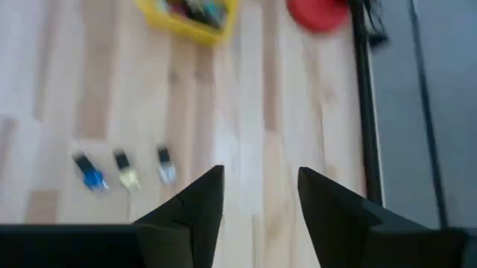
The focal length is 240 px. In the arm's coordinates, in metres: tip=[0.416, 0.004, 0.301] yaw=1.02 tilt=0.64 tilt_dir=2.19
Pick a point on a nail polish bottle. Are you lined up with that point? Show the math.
Nail polish bottle: at (93, 179)
Where the gripper would land, going straight down: (193, 185)
Error right in the picture ≈ -0.147 m
Error up in the picture ≈ 0.007 m
Picture right, in the arm's axes = (cos(yaw), sin(yaw)) = (cos(1.02), sin(1.02)) = (0.523, 0.852)
Picture up, in the arm's axes = (-sin(yaw), cos(yaw)) = (-0.852, 0.523)
Move = error right × picture right + error up × picture up = -0.147 × (0.523, 0.852) + 0.007 × (-0.852, 0.523) = (-0.083, -0.122) m
Goal = tip + move = (0.416, 0.004) + (-0.083, -0.122) = (0.333, -0.118) m
Length of the move = √((-0.083)² + (-0.122)²) = 0.148 m
Lined up (within 0.02 m)? 0.148 ≥ 0.02, so no
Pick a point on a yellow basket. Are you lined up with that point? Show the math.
Yellow basket: at (162, 19)
Where the gripper would land, going straight down: (193, 185)
Error right in the picture ≈ -0.067 m
Error up in the picture ≈ 0.265 m
Picture right, in the arm's axes = (cos(yaw), sin(yaw)) = (cos(1.02), sin(1.02)) = (0.523, 0.852)
Picture up, in the arm's axes = (-sin(yaw), cos(yaw)) = (-0.852, 0.523)
Move = error right × picture right + error up × picture up = -0.067 × (0.523, 0.852) + 0.265 × (-0.852, 0.523) = (-0.261, 0.082) m
Goal = tip + move = (0.416, 0.004) + (-0.261, 0.082) = (0.155, 0.086) m
Length of the move = √((-0.261)² + 0.082²) = 0.274 m
Lined up (within 0.02 m)? 0.274 ≥ 0.02, so no
